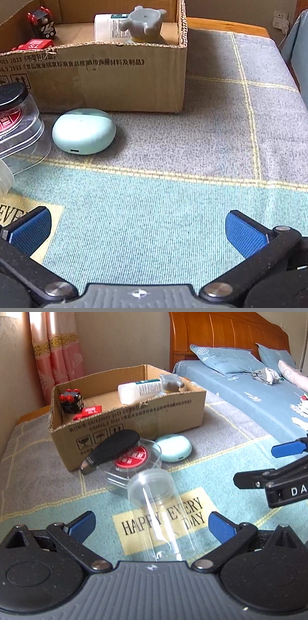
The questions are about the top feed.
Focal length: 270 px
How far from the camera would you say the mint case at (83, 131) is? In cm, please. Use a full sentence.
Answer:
In this image, the depth of the mint case at (83, 131) is roughly 23.6 cm.
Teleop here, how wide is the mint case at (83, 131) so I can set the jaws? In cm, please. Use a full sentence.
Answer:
The width across the mint case at (83, 131) works out to 5.9 cm.
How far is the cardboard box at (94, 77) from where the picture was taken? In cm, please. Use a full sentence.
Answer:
In camera coordinates, the cardboard box at (94, 77) has a depth of 24.8 cm.
